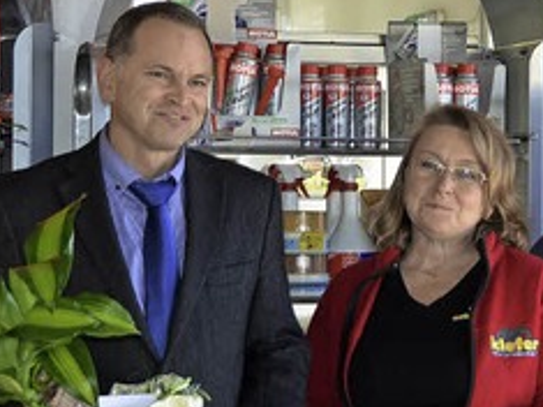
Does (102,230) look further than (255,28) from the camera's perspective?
No

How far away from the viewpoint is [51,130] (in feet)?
13.3

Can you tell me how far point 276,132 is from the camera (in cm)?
413

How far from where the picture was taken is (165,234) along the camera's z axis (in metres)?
2.88

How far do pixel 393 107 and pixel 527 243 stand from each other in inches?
49.7

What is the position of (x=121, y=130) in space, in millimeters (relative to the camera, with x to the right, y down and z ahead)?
(-254, -123, 2928)

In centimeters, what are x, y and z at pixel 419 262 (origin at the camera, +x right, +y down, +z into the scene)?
(27, 11, 308)

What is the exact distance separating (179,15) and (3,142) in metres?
1.00

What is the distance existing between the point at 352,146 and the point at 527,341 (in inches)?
52.0

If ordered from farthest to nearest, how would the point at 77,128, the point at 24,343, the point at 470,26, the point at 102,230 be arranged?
1. the point at 470,26
2. the point at 77,128
3. the point at 102,230
4. the point at 24,343

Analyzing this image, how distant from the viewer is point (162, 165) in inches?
115

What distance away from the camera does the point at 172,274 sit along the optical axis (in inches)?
113

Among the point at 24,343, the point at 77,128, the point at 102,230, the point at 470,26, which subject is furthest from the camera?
the point at 470,26

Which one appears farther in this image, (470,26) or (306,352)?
(470,26)

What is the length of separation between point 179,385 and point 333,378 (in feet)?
2.12

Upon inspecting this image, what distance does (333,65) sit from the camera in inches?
167

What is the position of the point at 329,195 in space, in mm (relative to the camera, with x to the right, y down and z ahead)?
(145, -20, 4301)

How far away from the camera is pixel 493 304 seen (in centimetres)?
295

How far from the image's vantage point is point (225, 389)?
287 cm

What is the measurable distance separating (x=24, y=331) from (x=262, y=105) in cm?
184

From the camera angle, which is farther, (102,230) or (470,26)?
(470,26)

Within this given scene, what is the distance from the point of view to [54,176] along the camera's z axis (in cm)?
291

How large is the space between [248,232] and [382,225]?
0.31 metres
